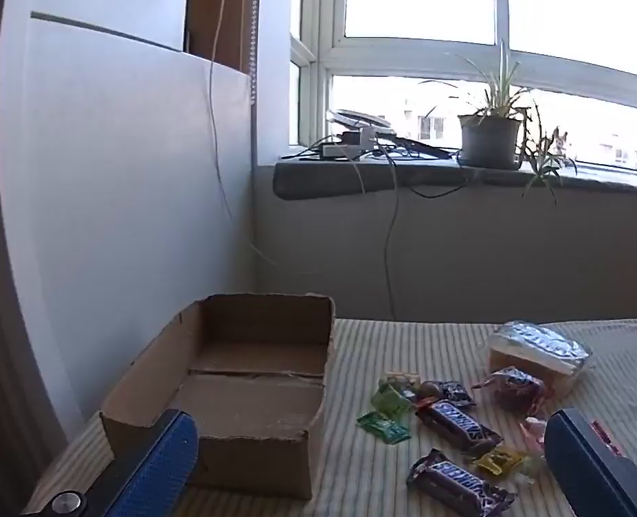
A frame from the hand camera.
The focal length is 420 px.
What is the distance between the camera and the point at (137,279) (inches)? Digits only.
18.9

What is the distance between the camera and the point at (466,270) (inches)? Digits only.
33.4

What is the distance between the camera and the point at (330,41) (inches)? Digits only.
57.6

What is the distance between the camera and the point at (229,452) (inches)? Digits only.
9.7

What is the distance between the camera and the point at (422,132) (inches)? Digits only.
60.5

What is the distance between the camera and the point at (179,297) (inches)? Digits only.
23.1

